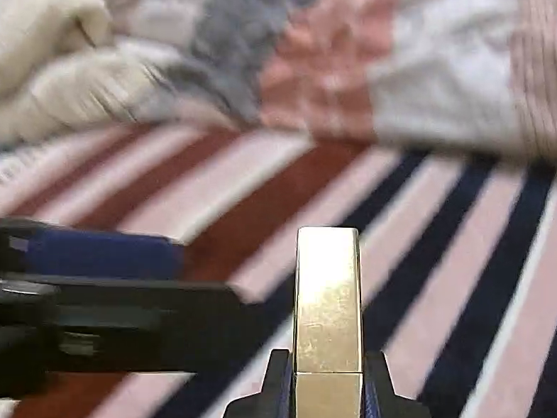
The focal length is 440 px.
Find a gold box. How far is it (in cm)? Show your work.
Pixel: (328, 373)
Edge pixels: (292, 387), (364, 387)
Apparent span = 364 - 292 = 72 px
Physical span ≈ 1.8 cm
Depth = focal length * physical span / apparent span = 440 * 1.8 / 72 = 11.0 cm
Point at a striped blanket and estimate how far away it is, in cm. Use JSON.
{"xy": [498, 267], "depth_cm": 33.9}
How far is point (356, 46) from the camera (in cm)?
47.8
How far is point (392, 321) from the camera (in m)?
0.309
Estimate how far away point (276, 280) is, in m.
0.347
